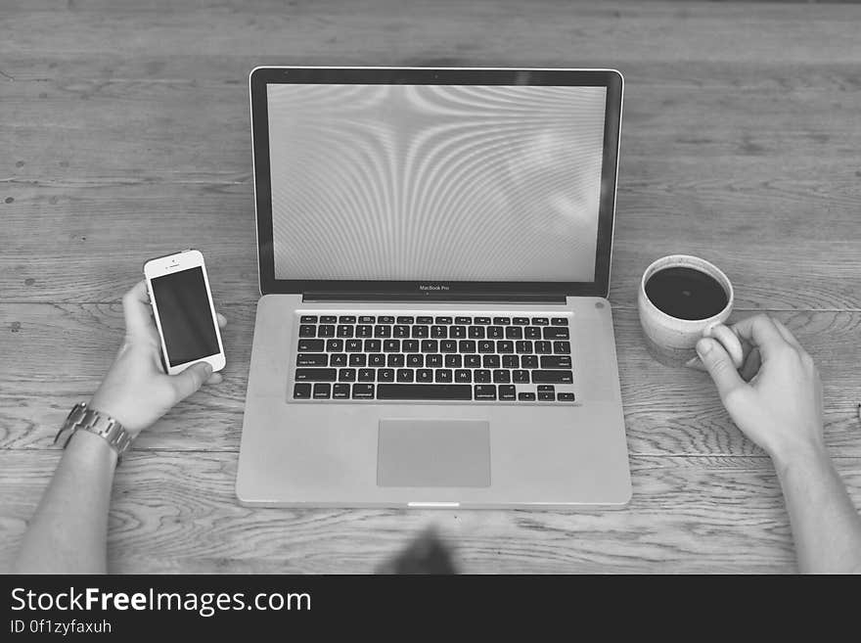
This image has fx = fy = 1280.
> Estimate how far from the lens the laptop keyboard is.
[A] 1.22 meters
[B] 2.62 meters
A
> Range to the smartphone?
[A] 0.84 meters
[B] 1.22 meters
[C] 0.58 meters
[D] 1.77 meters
B
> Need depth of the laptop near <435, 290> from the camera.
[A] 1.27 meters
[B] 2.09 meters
A
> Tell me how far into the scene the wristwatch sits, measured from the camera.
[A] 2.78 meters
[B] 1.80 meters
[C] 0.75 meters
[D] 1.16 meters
D
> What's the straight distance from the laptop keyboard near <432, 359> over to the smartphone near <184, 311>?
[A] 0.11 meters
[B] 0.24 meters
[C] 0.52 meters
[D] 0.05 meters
B
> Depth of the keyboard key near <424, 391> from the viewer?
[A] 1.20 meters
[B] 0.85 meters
A
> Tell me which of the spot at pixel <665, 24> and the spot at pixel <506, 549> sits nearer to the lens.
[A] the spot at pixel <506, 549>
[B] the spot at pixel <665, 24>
A
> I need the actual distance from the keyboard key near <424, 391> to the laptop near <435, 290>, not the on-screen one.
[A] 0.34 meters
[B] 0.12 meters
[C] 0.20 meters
B
